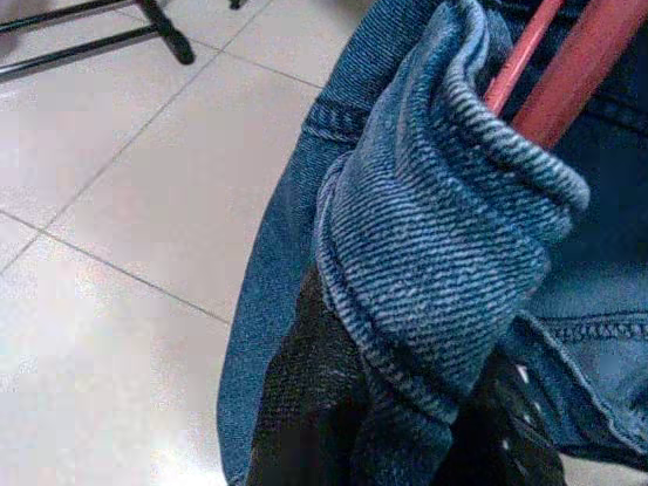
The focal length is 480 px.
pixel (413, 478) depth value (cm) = 5.8
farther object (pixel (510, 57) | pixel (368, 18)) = pixel (368, 18)
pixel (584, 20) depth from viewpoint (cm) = 6.1
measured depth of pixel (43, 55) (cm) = 96.2
